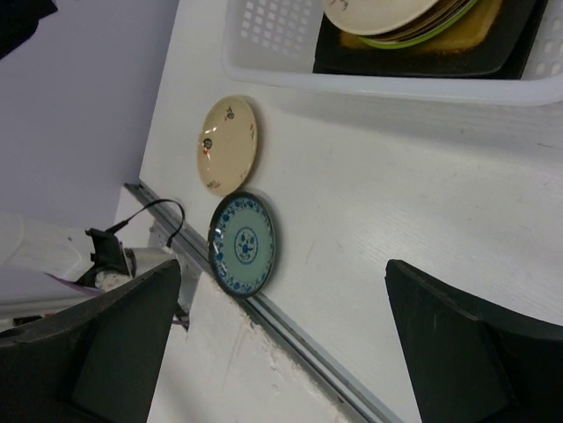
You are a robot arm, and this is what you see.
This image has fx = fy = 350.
Input: What's the forward offset of the bin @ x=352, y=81 from the fingertips along the tool axis?
a: 11.4 cm
b: 8.0 cm
c: 16.4 cm
Output: c
Input: What's the forward offset of the rail from the fingertips along the tool axis?
a: 6.2 cm
b: 9.2 cm
c: 2.8 cm
d: 4.1 cm
Output: b
Input: What's the forward offset of the loose cream plate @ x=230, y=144 from the fingertips along the tool axis?
a: 35.3 cm
b: 54.1 cm
Output: a
Input: Need to know: does aligning with the bin require a leftward move of the jaws?
a: No
b: Yes
Output: a
Input: Compute the lateral displacement of the loose cream plate from the center of the fingertips.
a: 8.1 cm right
b: 8.1 cm left
Output: b
Input: Estimate how far the rail sits to the left or right of the gripper tips.
Output: 1.6 cm right
